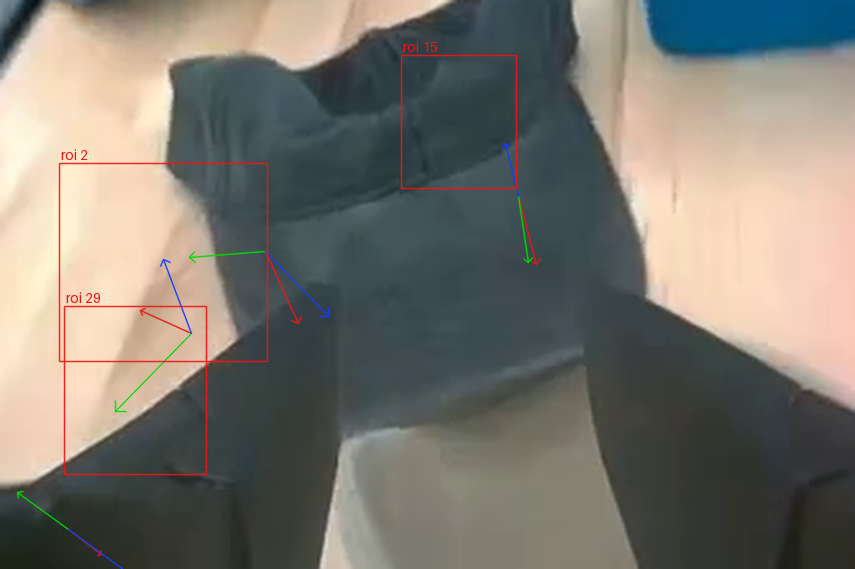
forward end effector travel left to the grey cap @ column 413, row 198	17cm
